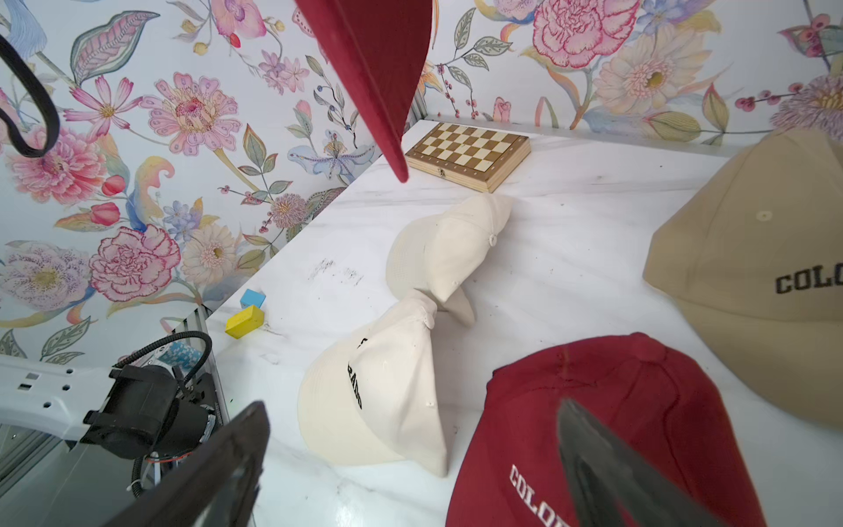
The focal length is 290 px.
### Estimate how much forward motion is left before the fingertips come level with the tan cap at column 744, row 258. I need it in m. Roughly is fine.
about 0.16 m

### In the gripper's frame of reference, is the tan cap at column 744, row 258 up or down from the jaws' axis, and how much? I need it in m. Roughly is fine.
down by 0.03 m

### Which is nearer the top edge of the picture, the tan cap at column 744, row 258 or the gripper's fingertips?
the tan cap at column 744, row 258

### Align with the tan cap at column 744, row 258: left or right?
right

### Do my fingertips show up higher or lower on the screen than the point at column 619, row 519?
higher

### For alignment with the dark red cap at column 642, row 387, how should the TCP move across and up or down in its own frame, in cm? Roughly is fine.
right by 13 cm, down by 5 cm

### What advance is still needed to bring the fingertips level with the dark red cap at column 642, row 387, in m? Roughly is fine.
about 0.06 m

